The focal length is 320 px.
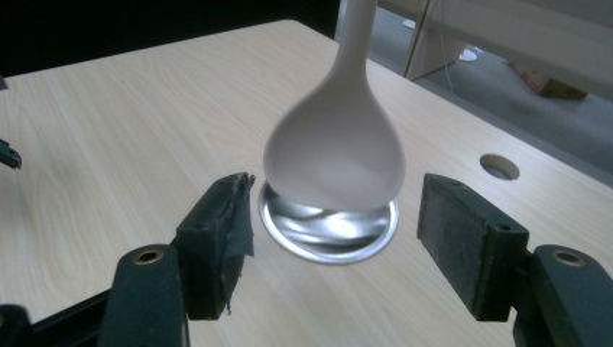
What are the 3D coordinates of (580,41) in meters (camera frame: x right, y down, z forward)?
(1.097, -0.528, 1.249)

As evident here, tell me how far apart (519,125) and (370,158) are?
1.884m

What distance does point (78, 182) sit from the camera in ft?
1.099

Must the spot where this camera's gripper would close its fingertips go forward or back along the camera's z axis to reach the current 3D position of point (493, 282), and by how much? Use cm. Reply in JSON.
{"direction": "back", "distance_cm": 4.2}

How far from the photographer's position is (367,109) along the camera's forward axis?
17.6cm

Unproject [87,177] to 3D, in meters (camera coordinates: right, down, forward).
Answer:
(-0.239, 0.004, 0.341)

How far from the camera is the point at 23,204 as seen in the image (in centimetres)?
31.1

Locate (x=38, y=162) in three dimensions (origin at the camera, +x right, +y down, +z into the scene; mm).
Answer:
(-301, -12, 350)

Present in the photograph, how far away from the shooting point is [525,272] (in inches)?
2.63

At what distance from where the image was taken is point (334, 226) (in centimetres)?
31.2

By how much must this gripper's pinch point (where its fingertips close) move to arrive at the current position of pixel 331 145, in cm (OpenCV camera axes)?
(0.7, -2.3, 7.9)

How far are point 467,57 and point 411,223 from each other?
92.48 inches

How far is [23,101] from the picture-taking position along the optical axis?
426mm

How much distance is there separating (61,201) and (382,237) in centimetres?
32.5

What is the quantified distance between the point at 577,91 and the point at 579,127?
350 millimetres

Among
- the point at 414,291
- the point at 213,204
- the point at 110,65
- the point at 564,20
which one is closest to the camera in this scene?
the point at 213,204

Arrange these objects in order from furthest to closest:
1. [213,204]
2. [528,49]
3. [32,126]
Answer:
[528,49] > [32,126] > [213,204]

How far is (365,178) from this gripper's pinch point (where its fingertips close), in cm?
8.9

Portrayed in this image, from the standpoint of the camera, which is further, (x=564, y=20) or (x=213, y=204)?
(x=564, y=20)

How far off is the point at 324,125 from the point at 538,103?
221.6 centimetres

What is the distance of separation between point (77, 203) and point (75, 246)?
54 millimetres

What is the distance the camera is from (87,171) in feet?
1.137

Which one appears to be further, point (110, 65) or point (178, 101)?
point (110, 65)

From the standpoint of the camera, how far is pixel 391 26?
2.470 meters

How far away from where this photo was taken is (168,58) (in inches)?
21.26

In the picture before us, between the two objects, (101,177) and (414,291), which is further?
(101,177)

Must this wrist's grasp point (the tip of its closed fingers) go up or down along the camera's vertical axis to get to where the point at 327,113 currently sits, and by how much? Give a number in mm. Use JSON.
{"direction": "up", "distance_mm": 41}
